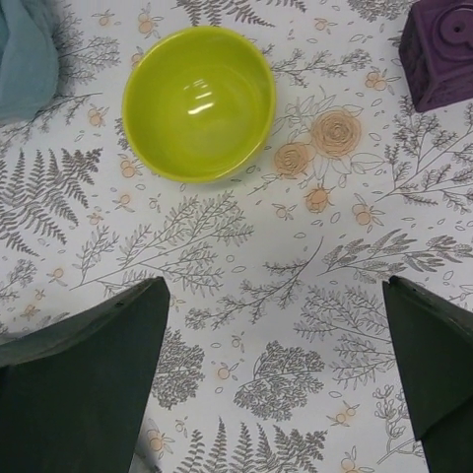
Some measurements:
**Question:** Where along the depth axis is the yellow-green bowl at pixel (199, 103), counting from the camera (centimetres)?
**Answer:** 29.9 cm

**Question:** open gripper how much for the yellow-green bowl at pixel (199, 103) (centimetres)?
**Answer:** 11.0 cm

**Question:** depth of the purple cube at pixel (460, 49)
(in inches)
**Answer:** 9.6 in

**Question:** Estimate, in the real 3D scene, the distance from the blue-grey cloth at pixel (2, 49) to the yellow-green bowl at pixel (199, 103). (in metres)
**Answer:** 0.164 m

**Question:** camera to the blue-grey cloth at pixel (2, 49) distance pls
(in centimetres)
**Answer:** 30.2 cm

